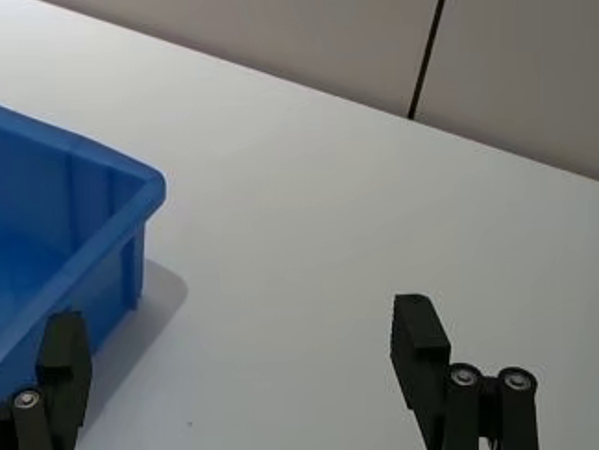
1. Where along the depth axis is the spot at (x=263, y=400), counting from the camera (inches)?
Around 13.1 in
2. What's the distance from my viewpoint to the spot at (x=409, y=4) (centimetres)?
Around 48.1 cm
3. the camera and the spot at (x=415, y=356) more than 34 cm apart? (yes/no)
No
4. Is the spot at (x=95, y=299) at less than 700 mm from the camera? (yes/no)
Yes
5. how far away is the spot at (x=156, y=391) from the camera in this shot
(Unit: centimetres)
Around 32.8 cm
